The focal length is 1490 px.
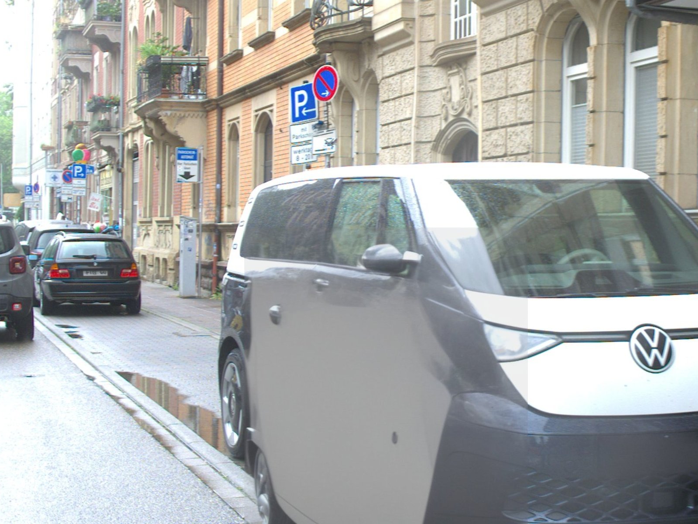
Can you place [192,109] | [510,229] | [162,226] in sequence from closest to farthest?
[510,229], [192,109], [162,226]

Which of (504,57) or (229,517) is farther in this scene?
(504,57)

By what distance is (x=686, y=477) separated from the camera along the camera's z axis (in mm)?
6443

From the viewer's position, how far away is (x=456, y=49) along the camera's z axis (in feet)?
57.7

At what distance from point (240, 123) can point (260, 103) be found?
2041 millimetres

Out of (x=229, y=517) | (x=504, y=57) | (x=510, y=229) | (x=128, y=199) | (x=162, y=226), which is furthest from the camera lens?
(x=128, y=199)

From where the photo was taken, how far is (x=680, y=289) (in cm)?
689

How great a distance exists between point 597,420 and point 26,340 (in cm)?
1472

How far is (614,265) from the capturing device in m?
7.92

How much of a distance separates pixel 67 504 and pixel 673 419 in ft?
12.2

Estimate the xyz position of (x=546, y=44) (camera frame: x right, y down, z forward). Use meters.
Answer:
(2.01, -2.20, 15.22)

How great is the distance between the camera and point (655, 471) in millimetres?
6391

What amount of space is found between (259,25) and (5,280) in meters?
11.3

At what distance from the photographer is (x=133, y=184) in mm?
49485

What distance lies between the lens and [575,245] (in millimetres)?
8736

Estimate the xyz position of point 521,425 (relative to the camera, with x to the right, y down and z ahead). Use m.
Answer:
(0.74, 0.69, 6.35)

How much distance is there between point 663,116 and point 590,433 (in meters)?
7.79

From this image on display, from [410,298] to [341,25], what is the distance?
46.8 ft

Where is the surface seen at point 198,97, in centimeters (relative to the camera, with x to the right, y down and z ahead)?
(-344, -374, 3413)

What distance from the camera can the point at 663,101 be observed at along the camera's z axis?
1364 cm

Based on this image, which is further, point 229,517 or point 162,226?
point 162,226

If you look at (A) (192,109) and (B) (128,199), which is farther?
(B) (128,199)

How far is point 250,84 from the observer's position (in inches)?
1183
